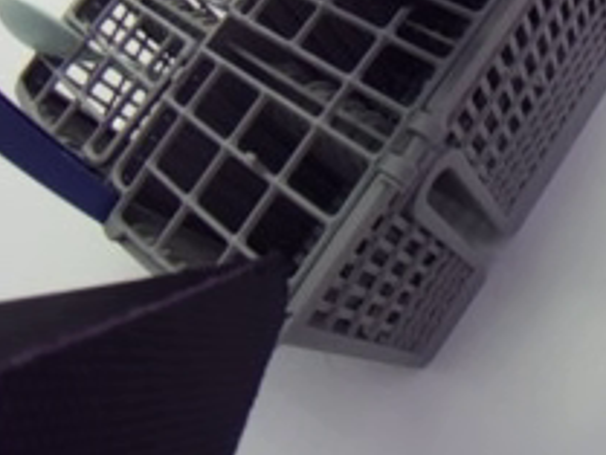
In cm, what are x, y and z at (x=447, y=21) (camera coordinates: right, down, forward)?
(3.5, -5.1, 15.4)

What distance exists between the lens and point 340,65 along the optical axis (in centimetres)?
16.8

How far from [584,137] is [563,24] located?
7.9 centimetres

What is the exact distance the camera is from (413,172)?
6.03 inches

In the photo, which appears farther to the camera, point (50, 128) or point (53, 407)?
point (50, 128)

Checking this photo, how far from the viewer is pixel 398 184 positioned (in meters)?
0.151

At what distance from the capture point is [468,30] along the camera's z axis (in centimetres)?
14.9

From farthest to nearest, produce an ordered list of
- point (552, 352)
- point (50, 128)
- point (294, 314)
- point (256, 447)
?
point (256, 447)
point (552, 352)
point (50, 128)
point (294, 314)

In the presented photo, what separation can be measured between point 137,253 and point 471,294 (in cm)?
12.5

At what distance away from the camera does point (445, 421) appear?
0.792ft

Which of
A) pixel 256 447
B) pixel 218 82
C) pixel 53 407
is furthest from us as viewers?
pixel 256 447

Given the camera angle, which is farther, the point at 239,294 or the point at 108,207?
the point at 108,207

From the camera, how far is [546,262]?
239 millimetres

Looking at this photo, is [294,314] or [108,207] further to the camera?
[108,207]

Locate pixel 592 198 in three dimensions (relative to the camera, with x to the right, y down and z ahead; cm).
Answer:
(11.1, -0.9, 23.6)

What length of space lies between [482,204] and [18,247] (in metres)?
0.296

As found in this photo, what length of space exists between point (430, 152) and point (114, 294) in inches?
3.87

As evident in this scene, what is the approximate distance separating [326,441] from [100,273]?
0.503 feet

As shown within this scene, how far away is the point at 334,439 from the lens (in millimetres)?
260

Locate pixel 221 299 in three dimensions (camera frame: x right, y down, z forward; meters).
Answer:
(-0.011, 0.010, 0.088)

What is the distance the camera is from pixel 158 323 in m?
0.074

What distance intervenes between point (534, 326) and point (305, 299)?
0.400ft

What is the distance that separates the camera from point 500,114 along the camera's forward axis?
0.176 meters
